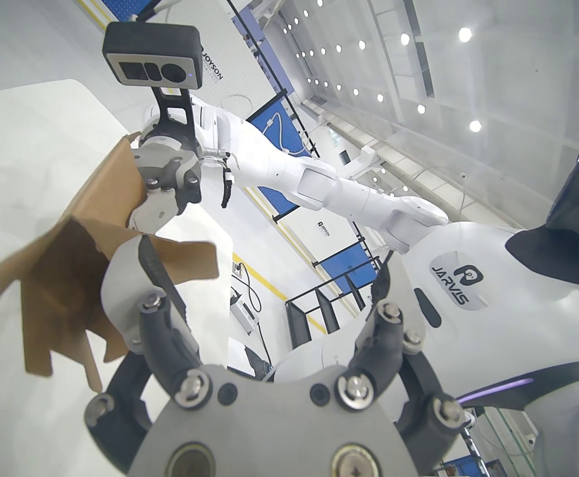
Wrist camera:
### Is the point at 330,236 farther from the camera than the point at 266,286, or is it the other way around?
the point at 330,236

### The point at 418,177 — depth? Round it. Say it as you would aloud.
sixteen feet

### What's the additional depth of the point at 356,241 compared with the point at 151,63? Round it. Say it as you would aloud.
thirteen feet

### quick q: the point at 149,194 farther from cam than the point at 75,375?
nope

